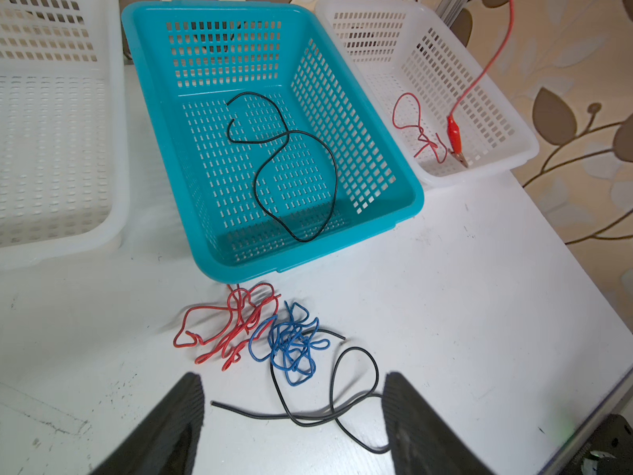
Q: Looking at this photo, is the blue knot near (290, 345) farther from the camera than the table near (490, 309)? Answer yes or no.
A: no
